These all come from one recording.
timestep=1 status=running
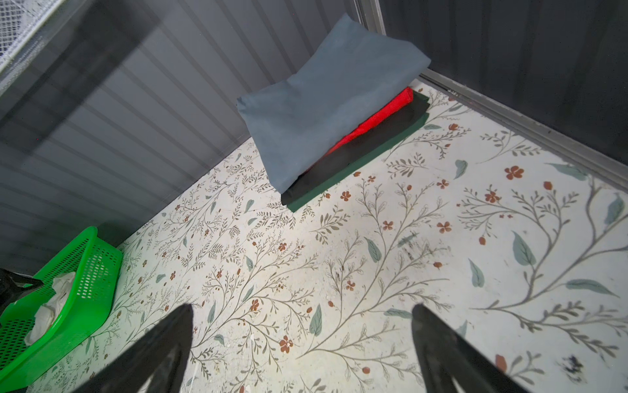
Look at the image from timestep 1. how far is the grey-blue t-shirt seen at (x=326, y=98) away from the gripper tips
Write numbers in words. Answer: Thirty centimetres
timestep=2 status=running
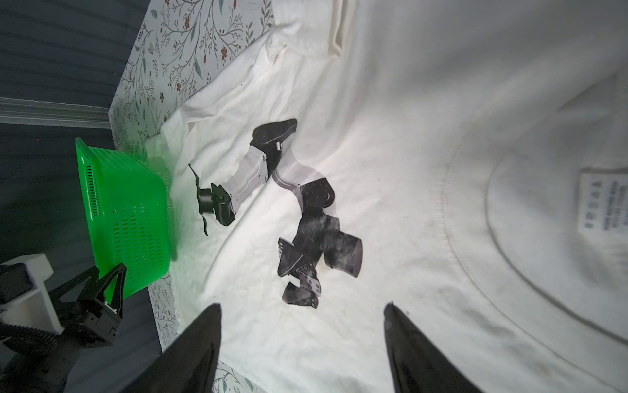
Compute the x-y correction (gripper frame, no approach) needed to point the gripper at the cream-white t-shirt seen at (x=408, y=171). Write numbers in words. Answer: Right eight centimetres, then up three centimetres
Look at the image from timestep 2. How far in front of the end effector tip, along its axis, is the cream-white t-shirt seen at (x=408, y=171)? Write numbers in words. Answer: Nine centimetres
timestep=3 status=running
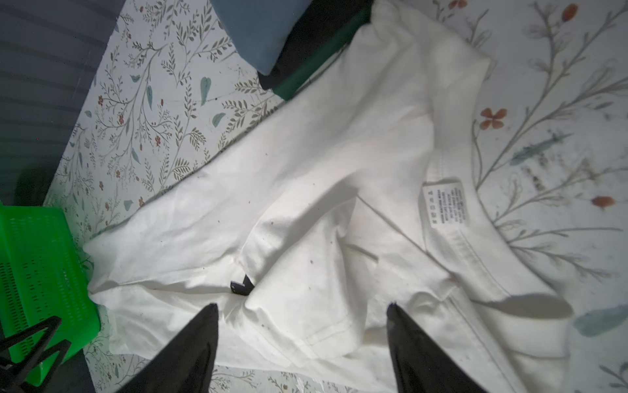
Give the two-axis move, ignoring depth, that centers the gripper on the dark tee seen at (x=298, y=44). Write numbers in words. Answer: Left zero centimetres, then up eleven centimetres
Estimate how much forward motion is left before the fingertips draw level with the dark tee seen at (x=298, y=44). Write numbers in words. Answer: Thirteen centimetres
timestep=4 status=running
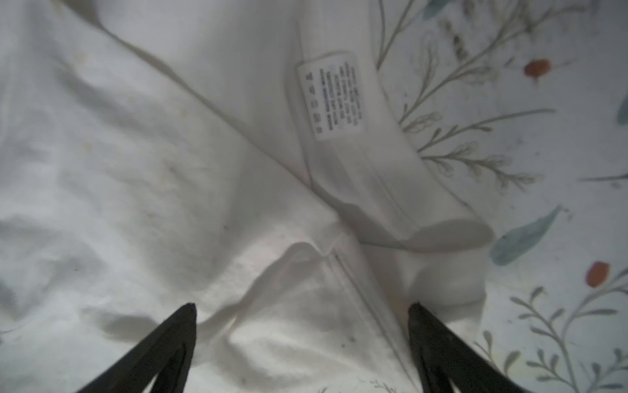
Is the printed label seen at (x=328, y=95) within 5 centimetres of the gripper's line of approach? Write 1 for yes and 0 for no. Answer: 0
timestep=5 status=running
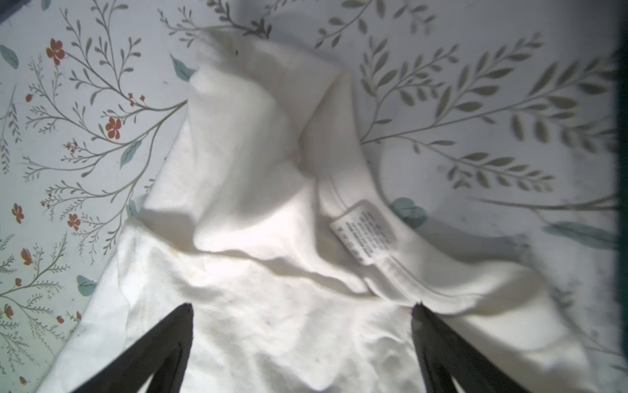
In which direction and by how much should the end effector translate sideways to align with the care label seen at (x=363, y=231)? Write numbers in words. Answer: Right four centimetres
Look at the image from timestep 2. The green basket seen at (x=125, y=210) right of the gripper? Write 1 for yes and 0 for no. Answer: 0
